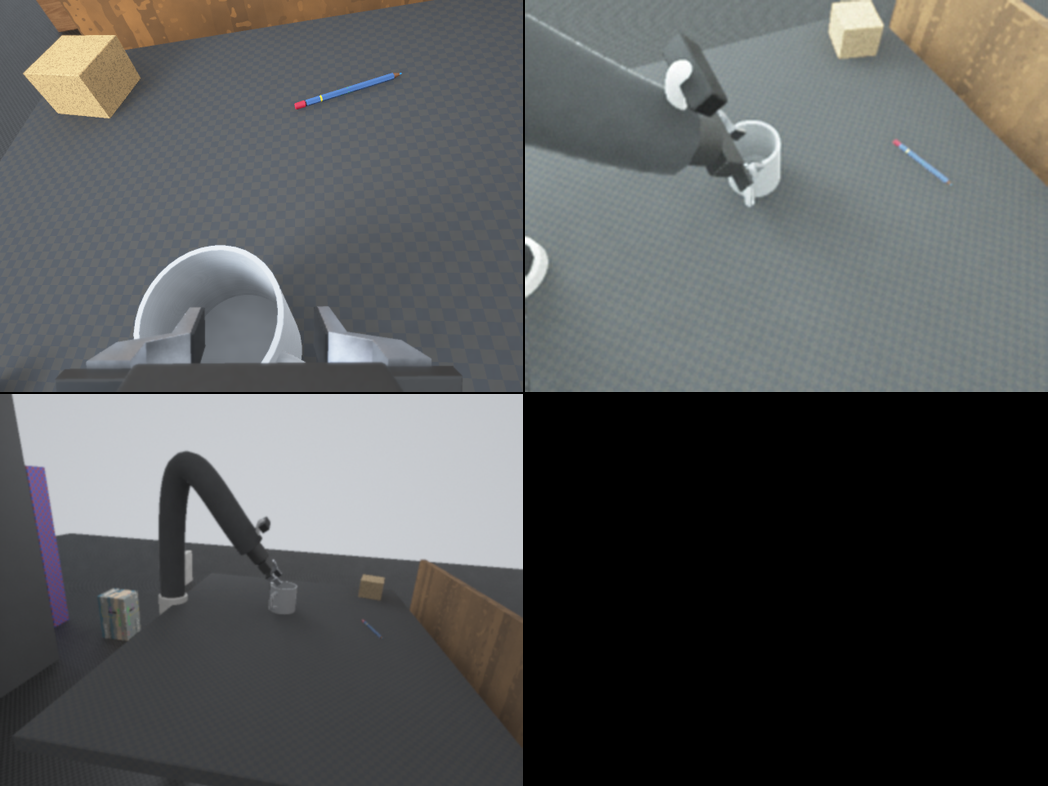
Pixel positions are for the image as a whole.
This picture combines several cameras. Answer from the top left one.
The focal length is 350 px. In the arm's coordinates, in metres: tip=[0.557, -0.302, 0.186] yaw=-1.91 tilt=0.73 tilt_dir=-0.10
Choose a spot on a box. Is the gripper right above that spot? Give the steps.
Box: pixel (84, 75)
Where the gripper would land if lowered straight down: (292, 369)
Gap right in the image: about -0.209 m
Gap up in the image: about 0.302 m
Image right, in the arm's axes = (cos(yaw), sin(yaw)) = (cos(-1.91), sin(-1.91)) = (-0.333, -0.943)
Image up, in the arm's axes = (-sin(yaw), cos(yaw)) = (0.943, -0.333)
Move = gap right * image right + gap up * image up = -0.209 * (-0.333, -0.943) + 0.302 * (0.943, -0.333) = (0.354, 0.097) m
Goal = tip + move = (0.557, -0.302) + (0.354, 0.097) = (0.911, -0.205) m
Distance to move = sqrt(0.354^2 + 0.097^2) = 0.367 m
Lined up (within 0.02 m)? 0.367 >= 0.02, so no
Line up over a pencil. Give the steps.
Pencil: pixel (346, 90)
Where the gripper would land if lowered straight down: (292, 369)
Gap right in the image: about 0.074 m
Gap up in the image: about 0.264 m
Image right, in the arm's axes = (cos(yaw), sin(yaw)) = (cos(-1.91), sin(-1.91)) = (-0.333, -0.943)
Image up, in the arm's axes = (-sin(yaw), cos(yaw)) = (0.943, -0.333)
Move = gap right * image right + gap up * image up = 0.074 * (-0.333, -0.943) + 0.264 * (0.943, -0.333) = (0.224, -0.158) m
Goal = tip + move = (0.557, -0.302) + (0.224, -0.158) = (0.781, -0.460) m
Distance to move = sqrt(0.224^2 + (-0.158)^2) = 0.274 m
Already lined up (within 0.02 m)? 0.274 >= 0.02, so no
